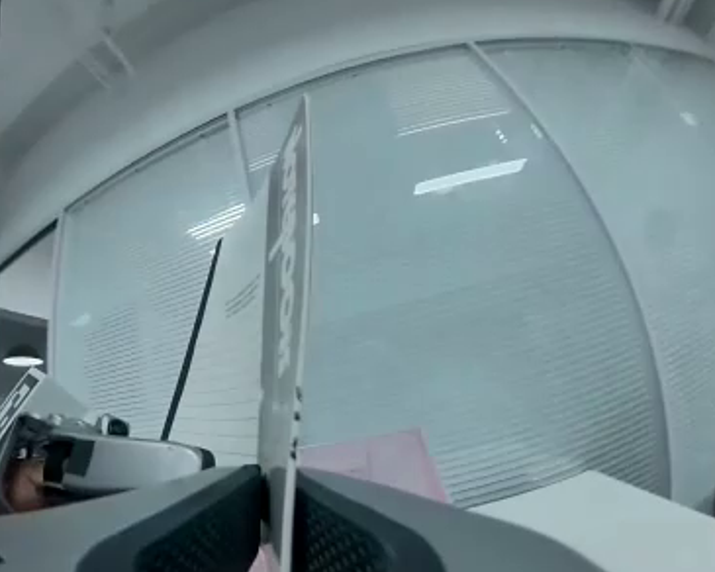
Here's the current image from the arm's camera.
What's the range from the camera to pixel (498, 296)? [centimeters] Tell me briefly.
Depth: 82.0 centimetres.

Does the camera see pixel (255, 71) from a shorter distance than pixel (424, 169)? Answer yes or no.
no

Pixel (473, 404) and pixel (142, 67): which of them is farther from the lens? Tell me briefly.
Pixel (142, 67) is the more distant one.

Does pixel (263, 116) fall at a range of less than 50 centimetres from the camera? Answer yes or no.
no

